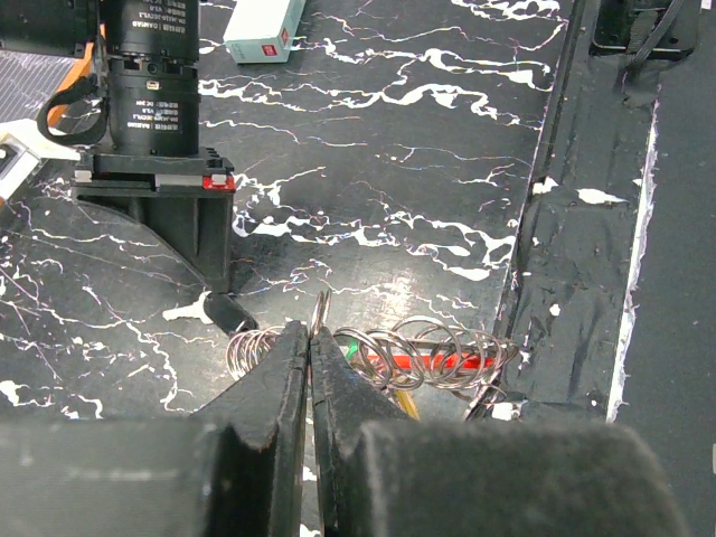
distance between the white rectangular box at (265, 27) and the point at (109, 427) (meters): 0.479
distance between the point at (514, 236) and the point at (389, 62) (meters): 0.201
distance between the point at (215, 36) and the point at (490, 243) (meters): 0.361
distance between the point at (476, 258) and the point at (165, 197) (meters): 0.213
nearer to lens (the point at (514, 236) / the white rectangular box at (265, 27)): point at (514, 236)
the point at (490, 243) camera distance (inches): 13.7
